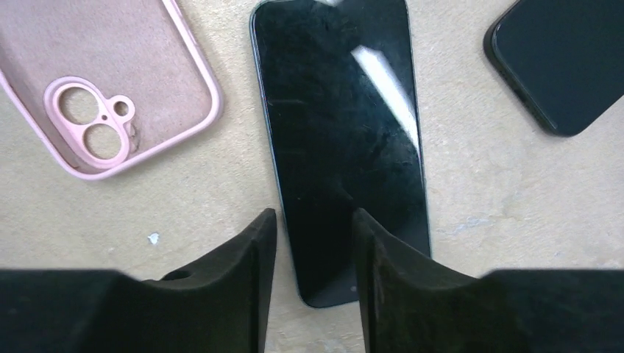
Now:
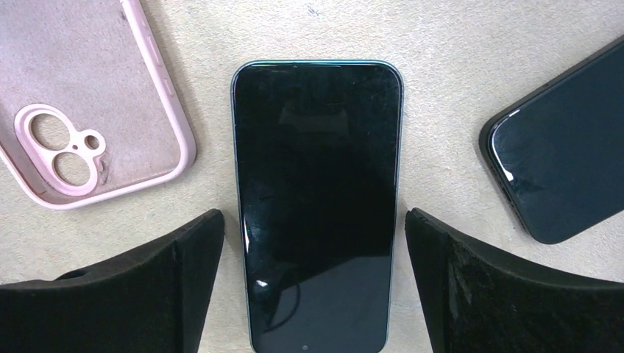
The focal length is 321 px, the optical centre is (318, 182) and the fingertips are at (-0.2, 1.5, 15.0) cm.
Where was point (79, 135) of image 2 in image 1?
[107, 103]
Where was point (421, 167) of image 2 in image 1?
[436, 84]
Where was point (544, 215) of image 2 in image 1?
[559, 109]
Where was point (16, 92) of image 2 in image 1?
[44, 68]
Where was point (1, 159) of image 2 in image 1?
[38, 135]
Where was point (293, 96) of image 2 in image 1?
[309, 27]
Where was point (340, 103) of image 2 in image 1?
[353, 30]
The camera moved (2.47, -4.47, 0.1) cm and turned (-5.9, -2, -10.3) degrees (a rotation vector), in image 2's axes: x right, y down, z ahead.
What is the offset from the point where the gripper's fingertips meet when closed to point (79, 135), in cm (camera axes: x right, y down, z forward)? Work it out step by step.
Same point in image 1: (107, 103)
Lens distortion: small
Corrected for the turn = (107, 103) rotated by (5.9, 2, 10.3) degrees = (136, 33)
Parallax in y = 33 - 135 = -102 px
Pixels from centre = 33 - 182 = -149 px
Depth = (focal length * move down - pixels from centre * move ahead) / parallax = (321 * (-4.47) - (-149) * 0.1) / (-102) = (-1434.87 - (-14.9)) / (-102) = -1419.97 / (-102) = 13.9 cm
Right of the camera: about -10.5 cm
Down from the camera: about -2.0 cm
From the fingertips = (right, down, depth) - fingertips = (-10.5, -2.0, 13.9) - (-0.2, 1.5, 15.0) = (-10.3, -3.5, -1.1) cm
Would the fingertips close on that exact spot? no
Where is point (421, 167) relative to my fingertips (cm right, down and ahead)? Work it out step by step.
Same point in image 1: (436, 84)
Lens distortion: small
Corrected for the turn = (436, 84) rotated by (5.9, 2, 10.3) degrees = (473, 70)
Parallax in y = 70 - 167 = -97 px
Pixels from centre = 70 - 182 = -112 px
Depth = (focal length * move down - pixels from centre * move ahead) / parallax = (321 * (-4.47) - (-112) * 0.1) / (-97) = (-1434.87 - (-11.2)) / (-97) = -1423.67 / (-97) = 14.7 cm
Right of the camera = (x - centre x) * depth / focal length = (421 - 318) * 14.7 / 321 = 4.7 cm
Down from the camera = (y - centre y) * depth / focal length = (167 - 182) * 14.7 / 321 = -0.7 cm
From the fingertips = (right, down, depth) - fingertips = (4.7, -0.7, 14.7) - (-0.2, 1.5, 15.0) = (4.9, -2.2, -0.3) cm
Would the fingertips close on that exact spot? maybe
